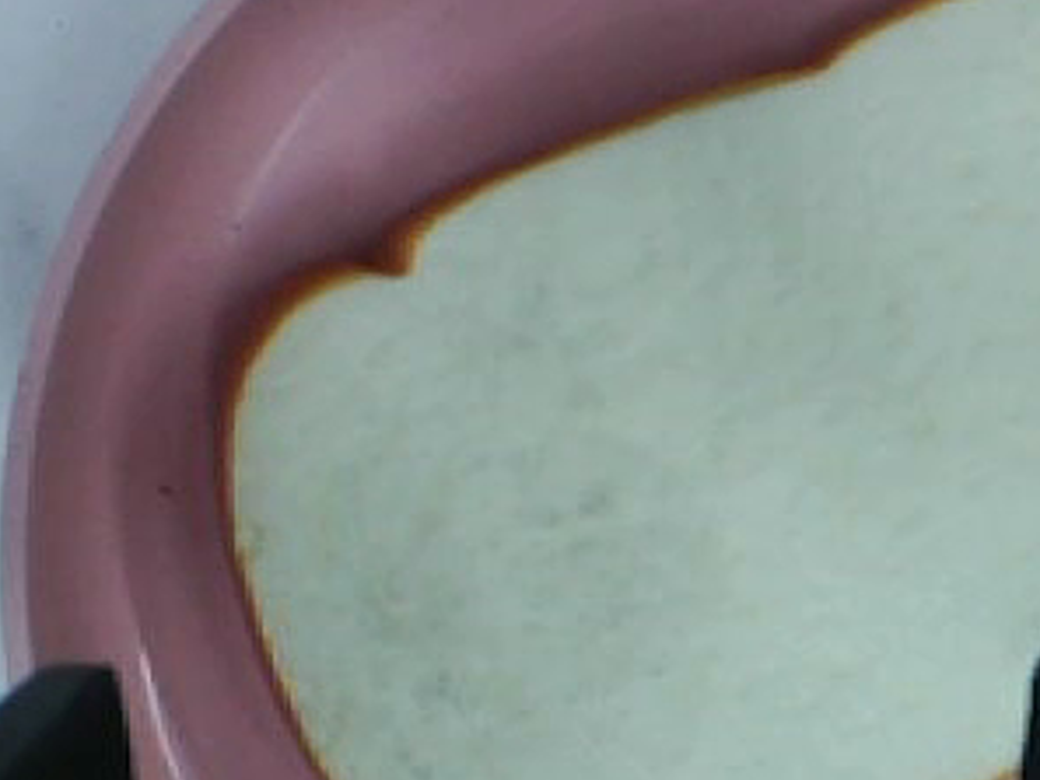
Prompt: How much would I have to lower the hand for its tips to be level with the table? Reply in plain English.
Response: The tips are 12.5 centimeters up.

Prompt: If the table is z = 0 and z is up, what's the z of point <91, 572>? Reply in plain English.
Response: It's 1.9 centimeters up.

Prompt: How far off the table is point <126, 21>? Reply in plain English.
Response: It's 0.0 centimeters up.

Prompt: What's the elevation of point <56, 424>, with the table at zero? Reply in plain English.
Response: It's 2.5 centimeters up.

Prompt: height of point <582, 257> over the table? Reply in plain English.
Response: It's 2.6 centimeters up.

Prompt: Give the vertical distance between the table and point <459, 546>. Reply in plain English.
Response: It's 2.6 centimeters up.

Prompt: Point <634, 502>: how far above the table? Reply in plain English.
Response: It's 2.7 centimeters up.

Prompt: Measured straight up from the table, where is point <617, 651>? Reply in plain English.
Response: Its height is 2.6 centimeters.

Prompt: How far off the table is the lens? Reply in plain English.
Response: The camera is at 24.5 centimeters.

